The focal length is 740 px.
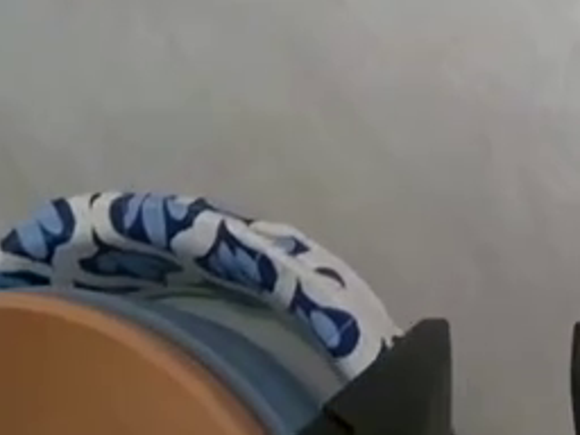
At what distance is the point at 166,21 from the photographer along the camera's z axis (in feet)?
0.928

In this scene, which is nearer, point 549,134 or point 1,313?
point 1,313

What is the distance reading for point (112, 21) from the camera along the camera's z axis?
292 mm

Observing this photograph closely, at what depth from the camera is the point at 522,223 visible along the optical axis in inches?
9.15

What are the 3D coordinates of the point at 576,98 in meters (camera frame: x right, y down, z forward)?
(0.092, -0.038, 0.224)

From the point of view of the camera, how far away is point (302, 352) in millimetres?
200

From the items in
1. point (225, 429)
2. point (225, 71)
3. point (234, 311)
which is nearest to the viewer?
point (225, 429)

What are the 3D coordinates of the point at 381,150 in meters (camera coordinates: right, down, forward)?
(0.032, -0.023, 0.251)

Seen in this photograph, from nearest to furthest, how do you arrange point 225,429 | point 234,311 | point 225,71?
point 225,429 < point 234,311 < point 225,71

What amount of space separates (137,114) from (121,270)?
3.18 inches

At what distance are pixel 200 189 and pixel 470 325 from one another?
0.111m

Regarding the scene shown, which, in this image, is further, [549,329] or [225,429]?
[549,329]

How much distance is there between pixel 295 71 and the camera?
10.35 inches

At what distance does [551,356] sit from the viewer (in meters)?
0.230

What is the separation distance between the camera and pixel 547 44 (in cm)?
22.7

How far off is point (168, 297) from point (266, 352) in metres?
0.047

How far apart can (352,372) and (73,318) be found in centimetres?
6.8

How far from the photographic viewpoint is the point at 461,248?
24.1cm

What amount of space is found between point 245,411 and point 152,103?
0.153 meters

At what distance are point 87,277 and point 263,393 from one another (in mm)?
83

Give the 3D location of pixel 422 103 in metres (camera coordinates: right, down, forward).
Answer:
(0.045, -0.039, 0.245)

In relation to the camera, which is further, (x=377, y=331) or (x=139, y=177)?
(x=139, y=177)

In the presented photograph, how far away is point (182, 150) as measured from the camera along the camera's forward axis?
0.928 ft
